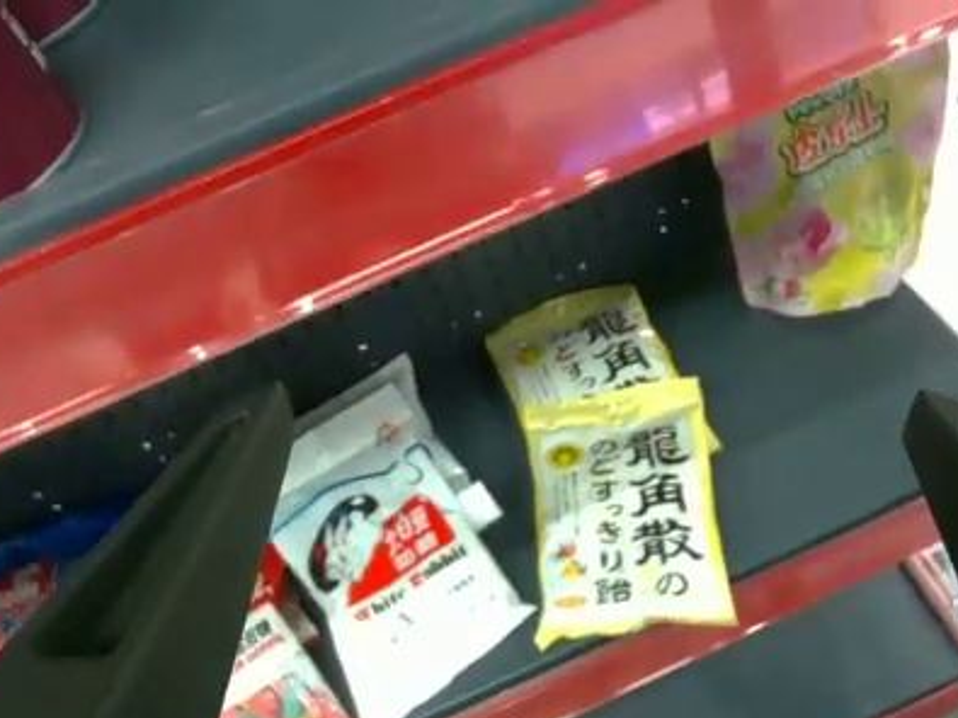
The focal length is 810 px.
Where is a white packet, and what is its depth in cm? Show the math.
Position in the image: (377, 542)
Edges: (323, 473), (452, 676)
Size in pixels = √((452 - 323)² + (676 - 473)²) = 241 px
Physical size ≈ 17.6 cm
Depth = focal length · physical size / size in pixels = 810 · 17.6 / 241 = 59.2 cm
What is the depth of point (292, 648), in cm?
55.0
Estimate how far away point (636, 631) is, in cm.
52.6
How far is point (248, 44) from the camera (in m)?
0.21
